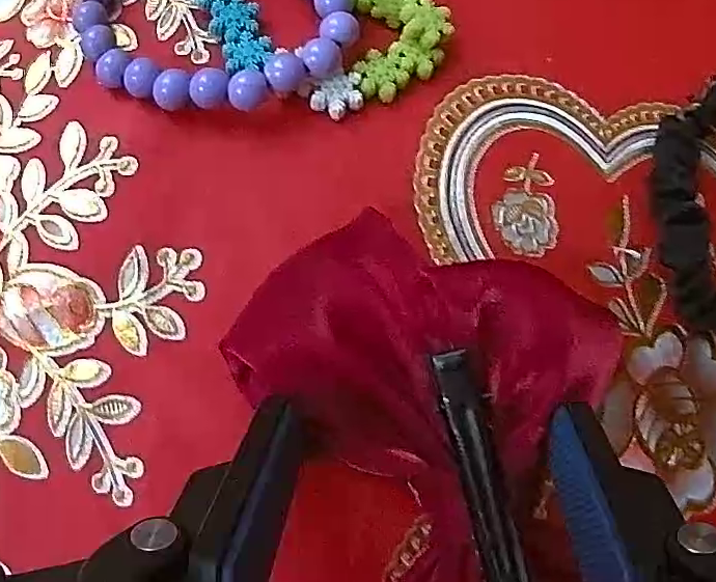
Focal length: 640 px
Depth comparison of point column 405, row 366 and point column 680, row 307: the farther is point column 680, row 307.
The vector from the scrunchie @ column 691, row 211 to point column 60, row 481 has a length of 160 millimetres.
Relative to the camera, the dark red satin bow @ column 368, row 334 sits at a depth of 124 millimetres.
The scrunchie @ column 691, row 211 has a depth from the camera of 143 millimetres.
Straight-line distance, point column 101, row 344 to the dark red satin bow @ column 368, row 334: 58 millimetres.
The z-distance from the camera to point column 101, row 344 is 131 millimetres.
